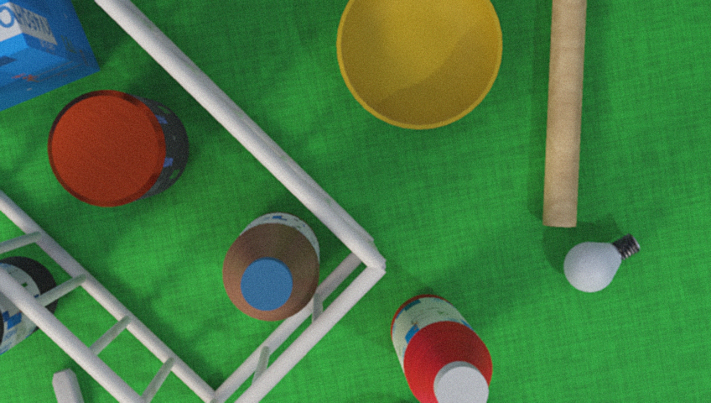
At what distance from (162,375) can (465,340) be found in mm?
216

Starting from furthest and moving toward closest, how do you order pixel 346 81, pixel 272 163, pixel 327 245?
pixel 327 245 → pixel 346 81 → pixel 272 163

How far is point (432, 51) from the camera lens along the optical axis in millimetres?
663

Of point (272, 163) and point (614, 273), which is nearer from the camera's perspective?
point (272, 163)

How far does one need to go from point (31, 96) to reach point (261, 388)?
0.284 m

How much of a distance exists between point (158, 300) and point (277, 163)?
7.72 inches

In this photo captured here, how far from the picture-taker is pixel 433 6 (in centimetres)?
65.9

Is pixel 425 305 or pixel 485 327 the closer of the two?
pixel 425 305

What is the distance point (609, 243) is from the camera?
661 millimetres

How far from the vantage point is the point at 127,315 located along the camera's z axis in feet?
2.163

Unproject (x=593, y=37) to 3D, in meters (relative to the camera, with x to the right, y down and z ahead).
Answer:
(0.181, -0.125, 0.671)

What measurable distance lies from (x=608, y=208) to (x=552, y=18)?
0.496 feet

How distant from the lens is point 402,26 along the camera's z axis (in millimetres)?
661

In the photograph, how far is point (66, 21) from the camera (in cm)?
61.2

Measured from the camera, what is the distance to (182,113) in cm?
66.3

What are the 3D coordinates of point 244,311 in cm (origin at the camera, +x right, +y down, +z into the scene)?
(-7.1, 7.0, 56.1)

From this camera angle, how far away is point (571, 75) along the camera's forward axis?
64.7 cm
